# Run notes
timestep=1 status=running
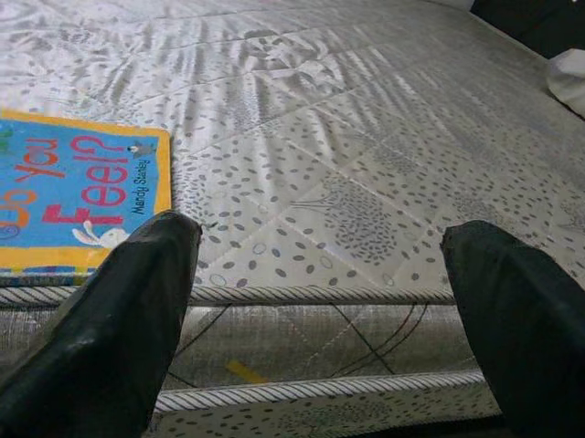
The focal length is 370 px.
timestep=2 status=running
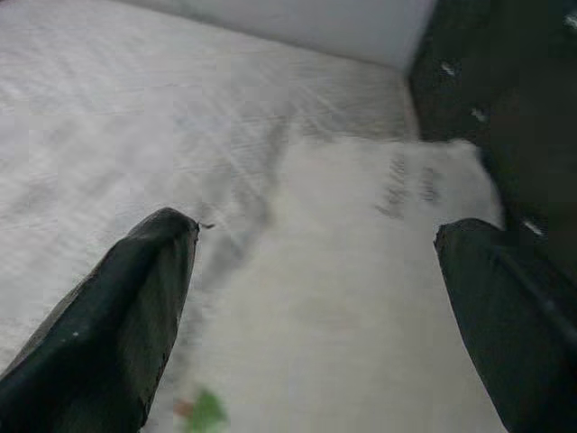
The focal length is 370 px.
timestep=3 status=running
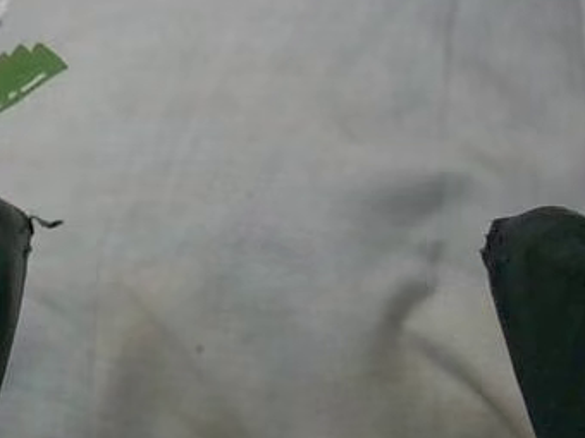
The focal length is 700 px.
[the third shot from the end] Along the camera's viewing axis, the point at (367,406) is 29.9 centimetres out.
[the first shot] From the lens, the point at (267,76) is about 50.1 centimetres away.
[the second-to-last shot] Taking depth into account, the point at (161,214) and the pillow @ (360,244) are 31.6 centimetres apart.
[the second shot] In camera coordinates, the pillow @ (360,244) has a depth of 38.9 centimetres.
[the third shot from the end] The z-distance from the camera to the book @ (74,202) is 25.2 centimetres.
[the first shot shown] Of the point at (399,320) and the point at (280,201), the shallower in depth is the point at (399,320).
